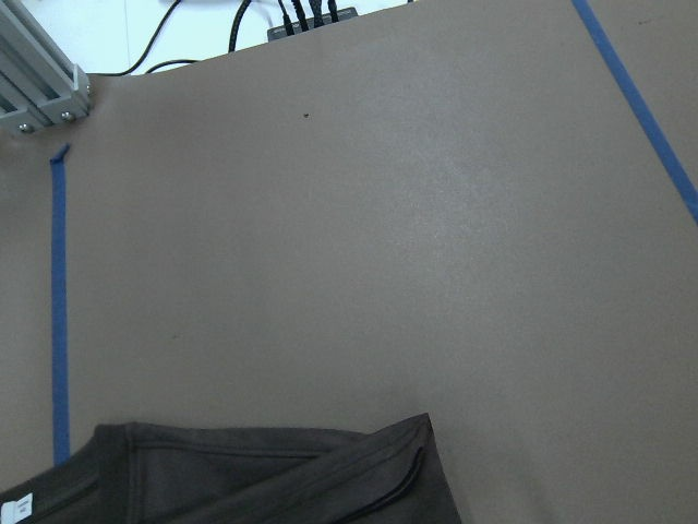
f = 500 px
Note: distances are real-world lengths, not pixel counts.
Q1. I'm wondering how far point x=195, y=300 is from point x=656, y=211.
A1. Looks like 289 mm.

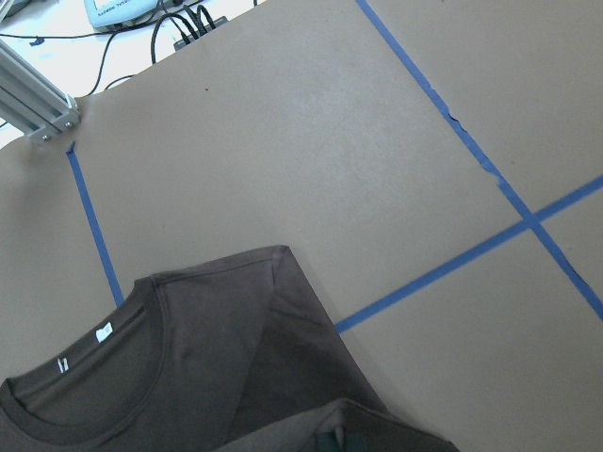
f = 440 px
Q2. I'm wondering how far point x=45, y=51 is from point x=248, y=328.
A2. Looks like 665 mm.

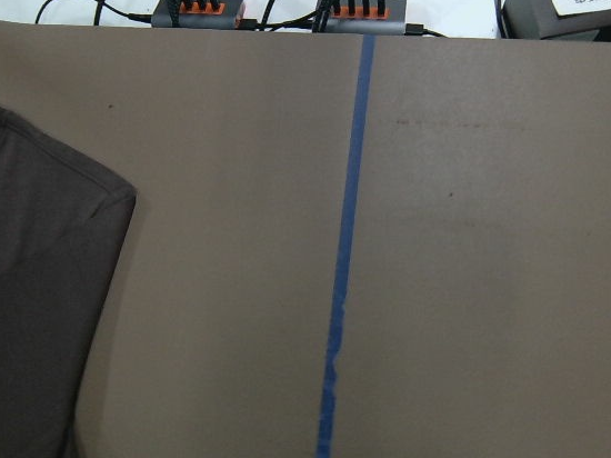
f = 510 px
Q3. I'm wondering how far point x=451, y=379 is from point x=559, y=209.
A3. Looks like 147 mm.

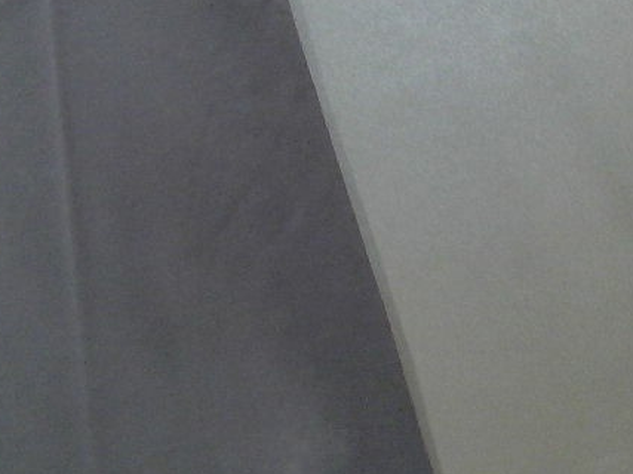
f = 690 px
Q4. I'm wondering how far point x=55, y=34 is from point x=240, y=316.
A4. Looks like 163 mm.

